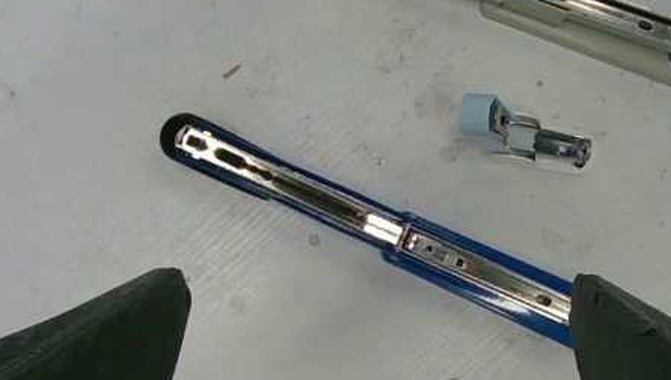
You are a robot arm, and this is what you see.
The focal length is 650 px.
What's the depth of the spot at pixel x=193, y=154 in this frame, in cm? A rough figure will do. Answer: 36 centimeters
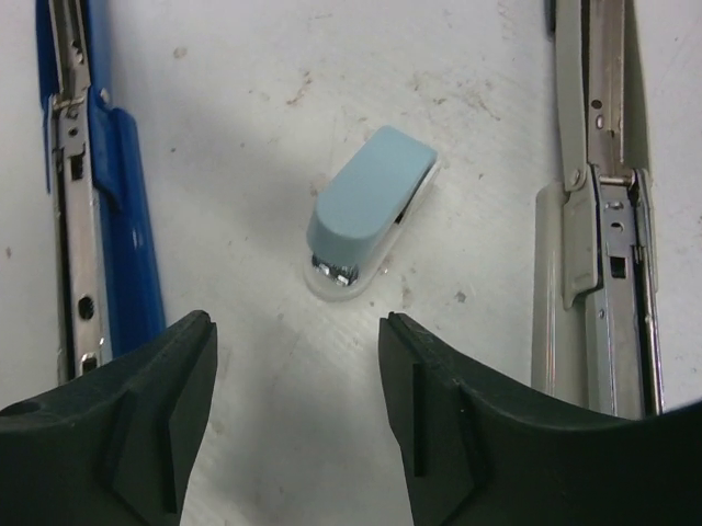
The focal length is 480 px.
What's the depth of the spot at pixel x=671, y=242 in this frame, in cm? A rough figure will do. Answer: 19 centimeters
